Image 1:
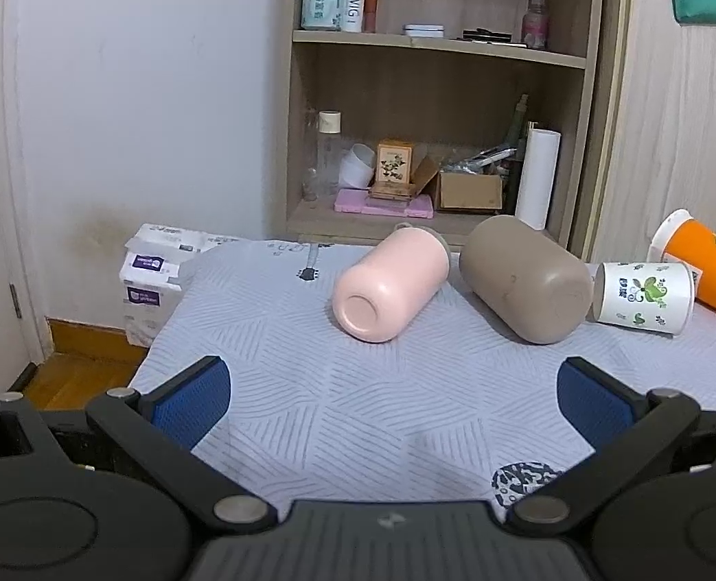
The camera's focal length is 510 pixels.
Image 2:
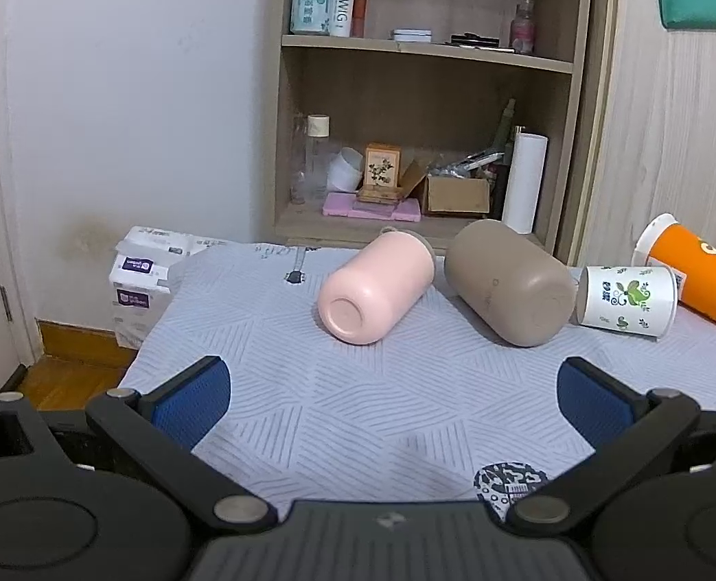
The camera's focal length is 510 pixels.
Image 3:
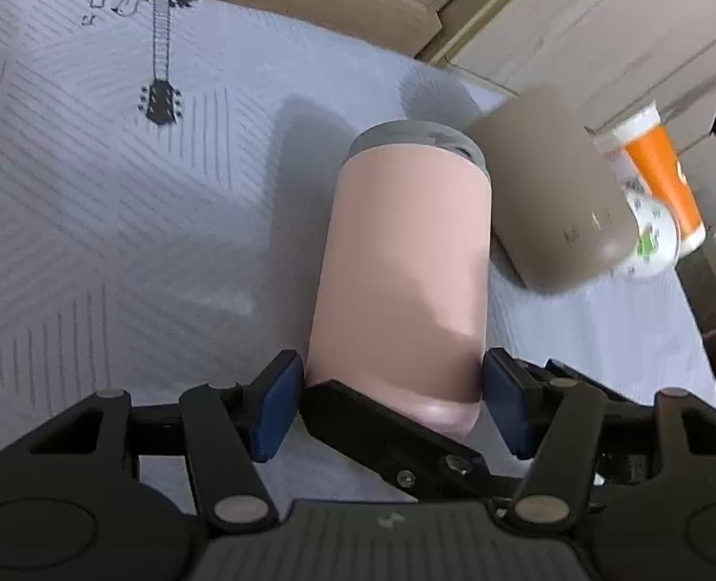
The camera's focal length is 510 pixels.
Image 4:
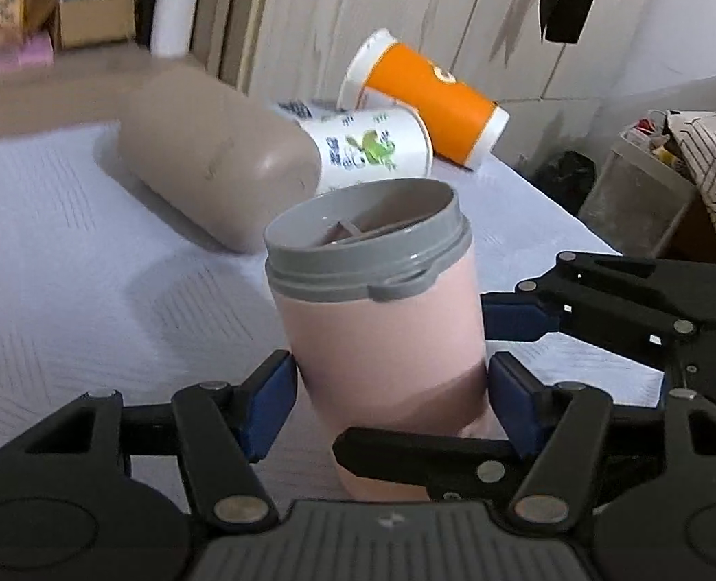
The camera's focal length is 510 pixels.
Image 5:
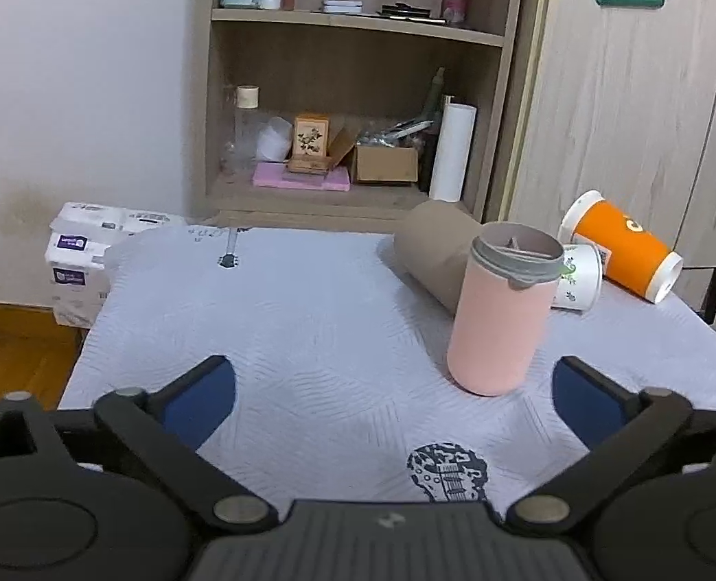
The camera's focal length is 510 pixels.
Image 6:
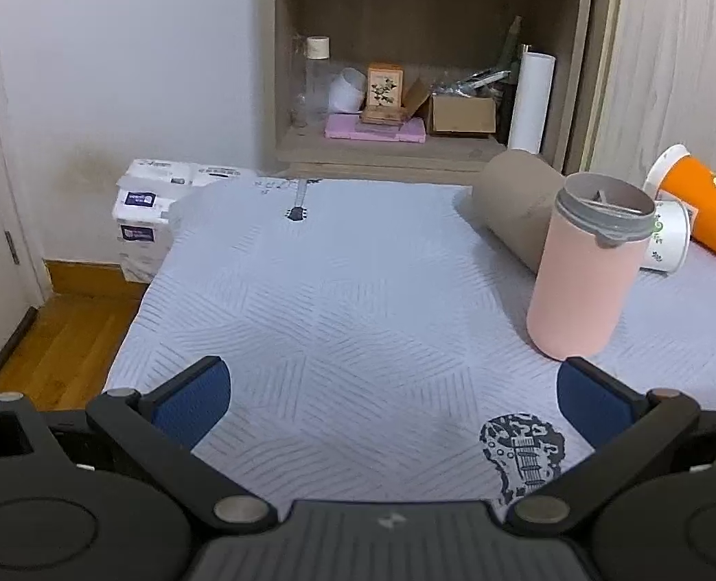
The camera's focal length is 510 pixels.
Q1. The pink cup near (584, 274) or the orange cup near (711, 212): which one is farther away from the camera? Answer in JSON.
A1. {"answer": "orange cup"}

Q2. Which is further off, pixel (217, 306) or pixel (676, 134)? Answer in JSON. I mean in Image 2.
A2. {"answer": "pixel (676, 134)"}

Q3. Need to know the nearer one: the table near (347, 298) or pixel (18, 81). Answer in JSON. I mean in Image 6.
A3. {"answer": "table near (347, 298)"}

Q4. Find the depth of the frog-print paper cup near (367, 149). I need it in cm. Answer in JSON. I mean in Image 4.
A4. {"answer_cm": 30.3}

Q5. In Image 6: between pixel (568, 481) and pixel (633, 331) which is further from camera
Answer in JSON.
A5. {"answer": "pixel (633, 331)"}

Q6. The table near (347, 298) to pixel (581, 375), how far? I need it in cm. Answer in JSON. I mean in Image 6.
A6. {"answer_cm": 25.0}

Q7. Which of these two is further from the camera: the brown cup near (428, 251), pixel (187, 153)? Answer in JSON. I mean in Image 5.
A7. {"answer": "pixel (187, 153)"}

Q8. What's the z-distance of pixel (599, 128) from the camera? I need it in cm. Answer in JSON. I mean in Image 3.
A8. {"answer_cm": 82.5}

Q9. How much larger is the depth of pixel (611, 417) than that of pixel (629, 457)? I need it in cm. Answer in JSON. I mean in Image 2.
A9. {"answer_cm": 3.6}

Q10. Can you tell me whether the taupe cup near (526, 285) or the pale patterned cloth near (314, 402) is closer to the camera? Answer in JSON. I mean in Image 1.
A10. {"answer": "pale patterned cloth"}

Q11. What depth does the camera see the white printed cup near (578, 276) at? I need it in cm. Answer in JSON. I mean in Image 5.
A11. {"answer_cm": 42.6}

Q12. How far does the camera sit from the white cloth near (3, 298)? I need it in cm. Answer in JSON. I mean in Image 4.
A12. {"answer_cm": 20.8}

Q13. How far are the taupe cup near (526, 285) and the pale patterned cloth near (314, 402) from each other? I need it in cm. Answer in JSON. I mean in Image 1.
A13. {"answer_cm": 17.5}

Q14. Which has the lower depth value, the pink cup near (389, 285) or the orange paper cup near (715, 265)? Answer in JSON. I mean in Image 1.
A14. {"answer": "pink cup"}

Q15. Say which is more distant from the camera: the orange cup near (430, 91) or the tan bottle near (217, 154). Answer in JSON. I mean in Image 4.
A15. {"answer": "orange cup"}

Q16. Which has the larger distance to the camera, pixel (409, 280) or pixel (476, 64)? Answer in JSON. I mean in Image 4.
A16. {"answer": "pixel (476, 64)"}

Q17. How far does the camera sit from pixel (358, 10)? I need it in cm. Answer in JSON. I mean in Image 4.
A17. {"answer_cm": 63.1}

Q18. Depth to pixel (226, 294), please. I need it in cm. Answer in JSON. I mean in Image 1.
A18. {"answer_cm": 42.6}

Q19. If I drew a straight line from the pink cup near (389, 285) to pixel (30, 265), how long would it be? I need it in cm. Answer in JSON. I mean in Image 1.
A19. {"answer_cm": 134.5}

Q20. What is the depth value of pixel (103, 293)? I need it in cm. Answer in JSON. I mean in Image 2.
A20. {"answer_cm": 131.5}

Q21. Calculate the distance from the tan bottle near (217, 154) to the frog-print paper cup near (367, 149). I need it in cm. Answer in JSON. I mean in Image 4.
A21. {"answer_cm": 10.3}

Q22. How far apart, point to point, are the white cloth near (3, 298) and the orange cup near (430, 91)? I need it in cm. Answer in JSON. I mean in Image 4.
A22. {"answer_cm": 34.3}

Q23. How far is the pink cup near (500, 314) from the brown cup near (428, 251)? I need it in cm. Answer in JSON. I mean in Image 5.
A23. {"answer_cm": 13.3}

